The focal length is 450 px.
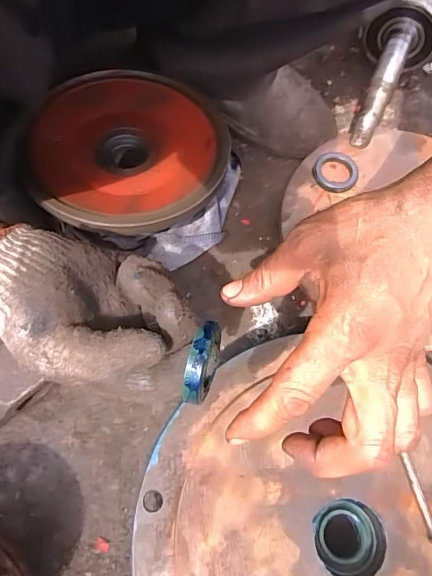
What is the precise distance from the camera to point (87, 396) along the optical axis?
412 mm

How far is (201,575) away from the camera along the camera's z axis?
1.009 ft

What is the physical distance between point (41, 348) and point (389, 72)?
0.46m

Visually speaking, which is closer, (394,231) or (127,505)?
(394,231)

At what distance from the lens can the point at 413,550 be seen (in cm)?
32.0

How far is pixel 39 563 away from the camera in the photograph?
357mm

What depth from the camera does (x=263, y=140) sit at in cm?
51.9

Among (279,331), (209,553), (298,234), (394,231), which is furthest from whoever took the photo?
(279,331)

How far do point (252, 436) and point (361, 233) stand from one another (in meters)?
0.12

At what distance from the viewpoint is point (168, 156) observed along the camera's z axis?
458 mm

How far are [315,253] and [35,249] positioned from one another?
0.568 feet

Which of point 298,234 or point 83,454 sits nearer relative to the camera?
point 298,234

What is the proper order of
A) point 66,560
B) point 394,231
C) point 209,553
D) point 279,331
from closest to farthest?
point 394,231 < point 209,553 < point 66,560 < point 279,331

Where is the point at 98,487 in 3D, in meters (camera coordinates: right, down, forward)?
(-0.099, 0.169, 0.382)

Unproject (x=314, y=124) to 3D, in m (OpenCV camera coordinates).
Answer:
(0.113, -0.188, 0.511)

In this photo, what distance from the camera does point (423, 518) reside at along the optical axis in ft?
1.07

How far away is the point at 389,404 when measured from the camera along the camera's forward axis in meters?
0.22

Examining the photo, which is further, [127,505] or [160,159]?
[160,159]

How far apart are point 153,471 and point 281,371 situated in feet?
0.55

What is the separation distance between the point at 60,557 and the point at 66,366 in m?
0.21

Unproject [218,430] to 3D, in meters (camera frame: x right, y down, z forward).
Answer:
(0.002, 0.109, 0.345)

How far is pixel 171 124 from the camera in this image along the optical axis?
472mm

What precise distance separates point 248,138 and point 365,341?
371mm
